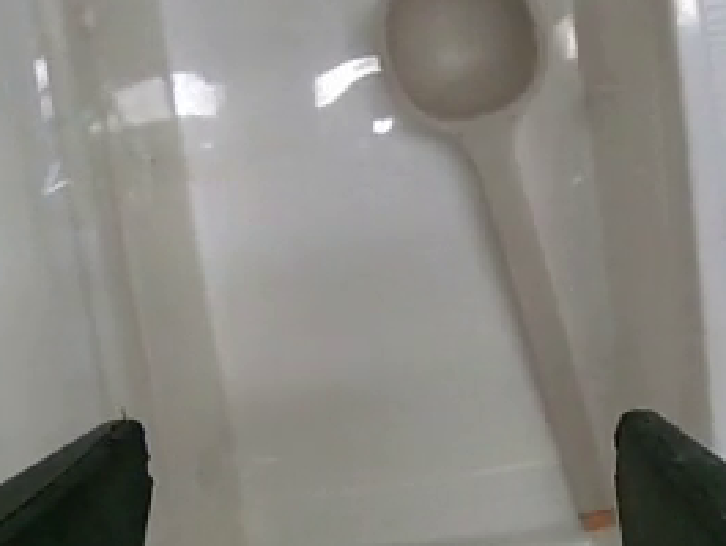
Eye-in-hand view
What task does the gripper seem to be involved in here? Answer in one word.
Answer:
Grasping
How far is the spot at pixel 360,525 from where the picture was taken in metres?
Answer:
0.337 metres.
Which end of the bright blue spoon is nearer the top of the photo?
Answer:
The spoon is pale beige, not bright blue, and its bowl end is nearer the top.
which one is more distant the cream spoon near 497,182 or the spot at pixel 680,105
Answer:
The cream spoon near 497,182.
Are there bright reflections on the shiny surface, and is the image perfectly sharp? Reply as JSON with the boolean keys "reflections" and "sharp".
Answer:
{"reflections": true, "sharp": false}
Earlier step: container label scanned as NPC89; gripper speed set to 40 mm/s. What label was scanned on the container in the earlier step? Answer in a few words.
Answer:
NPC89
